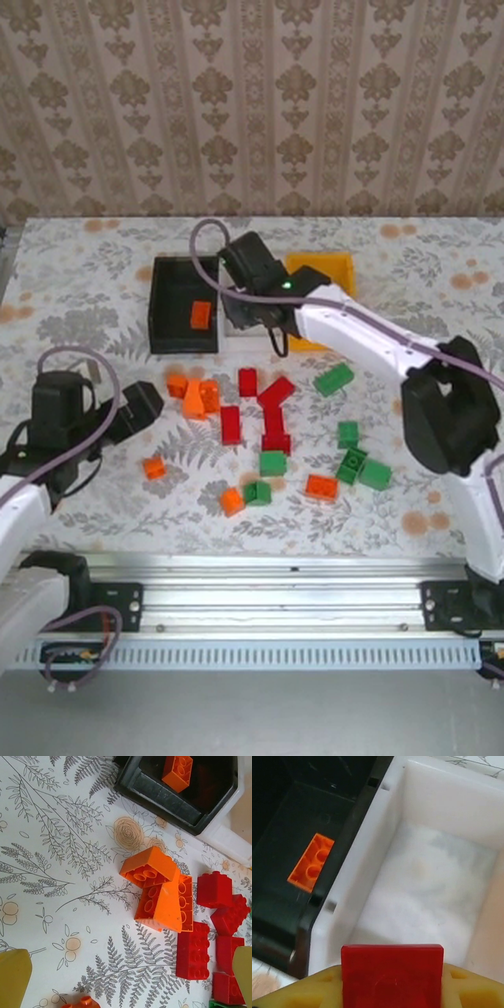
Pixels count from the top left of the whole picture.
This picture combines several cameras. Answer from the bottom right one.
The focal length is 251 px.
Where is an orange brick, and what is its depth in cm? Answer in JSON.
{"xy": [311, 860], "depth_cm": 21.7}
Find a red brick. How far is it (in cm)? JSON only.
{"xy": [392, 979], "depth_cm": 6.9}
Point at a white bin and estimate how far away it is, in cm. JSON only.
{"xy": [468, 789], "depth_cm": 18.4}
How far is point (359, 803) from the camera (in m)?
0.17
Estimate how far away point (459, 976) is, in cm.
8.0
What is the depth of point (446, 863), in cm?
23.5
